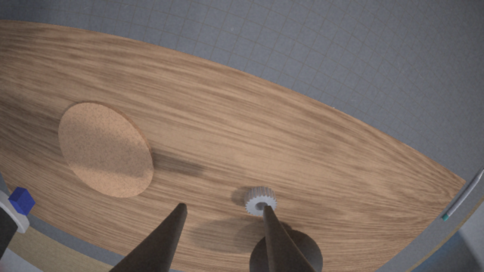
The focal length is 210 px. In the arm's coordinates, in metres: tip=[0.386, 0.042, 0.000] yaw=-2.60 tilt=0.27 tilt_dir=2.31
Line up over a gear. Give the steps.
Gear: pixel (259, 196)
Spot straight below the gripper: (225, 173)
Error right in the image: about 0.026 m
Error up in the image: about -0.015 m
Image right, in the arm's axes = (cos(yaw), sin(yaw)) = (cos(-2.60), sin(-2.60)) = (-0.857, -0.516)
Image up, in the arm's axes = (-sin(yaw), cos(yaw)) = (0.516, -0.857)
Move = error right * image right + error up * image up = 0.026 * (-0.857, -0.516) + (-0.015) * (0.516, -0.857) = (-0.030, -0.001) m
Target = tip + move = (0.386, 0.042) + (-0.030, -0.001) = (0.356, 0.041) m
Length of the move = sqrt((-0.030)^2 + (-0.001)^2) = 0.030 m
Lined up before the move (within 0.02 m)? 0.030 >= 0.02, so no
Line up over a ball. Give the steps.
Ball: pixel (302, 242)
Spot straight below the gripper: (225, 173)
Error right in the image: about 0.063 m
Error up in the image: about -0.056 m
Image right, in the arm's axes = (cos(yaw), sin(yaw)) = (cos(-2.60), sin(-2.60)) = (-0.857, -0.516)
Image up, in the arm's axes = (-sin(yaw), cos(yaw)) = (0.516, -0.857)
Move = error right * image right + error up * image up = 0.063 * (-0.857, -0.516) + (-0.056) * (0.516, -0.857) = (-0.083, 0.015) m
Target = tip + move = (0.386, 0.042) + (-0.083, 0.015) = (0.303, 0.057) m
Length of the move = sqrt((-0.083)^2 + 0.015^2) = 0.084 m
Lined up before the move (within 0.02 m)? 0.084 >= 0.02, so no
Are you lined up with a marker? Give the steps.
Marker: pixel (463, 196)
Spot straight below the gripper: (225, 173)
Error right in the image: about 0.423 m
Error up in the image: about -0.103 m
Image right, in the arm's axes = (cos(yaw), sin(yaw)) = (cos(-2.60), sin(-2.60)) = (-0.857, -0.516)
Image up, in the arm's axes = (-sin(yaw), cos(yaw)) = (0.516, -0.857)
Move = error right * image right + error up * image up = 0.423 * (-0.857, -0.516) + (-0.103) * (0.516, -0.857) = (-0.416, -0.130) m
Target = tip + move = (0.386, 0.042) + (-0.416, -0.130) = (-0.030, -0.088) m
Length of the move = sqrt((-0.416)^2 + (-0.130)^2) = 0.436 m
Lined up (within 0.02 m)? 0.436 >= 0.02, so no
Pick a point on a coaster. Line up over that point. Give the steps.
Coaster: pixel (106, 149)
Spot straight below the gripper: (225, 173)
Error right in the image: about -0.089 m
Error up in the image: about 0.025 m
Image right, in the arm's axes = (cos(yaw), sin(yaw)) = (cos(-2.60), sin(-2.60)) = (-0.857, -0.516)
Image up, in the arm's axes = (-sin(yaw), cos(yaw)) = (0.516, -0.857)
Move = error right * image right + error up * image up = -0.089 * (-0.857, -0.516) + 0.025 * (0.516, -0.857) = (0.089, 0.024) m
Target = tip + move = (0.386, 0.042) + (0.089, 0.024) = (0.475, 0.066) m
Length of the move = sqrt(0.089^2 + 0.024^2) = 0.092 m
Lined up before the move (within 0.02 m)? 0.092 >= 0.02, so no
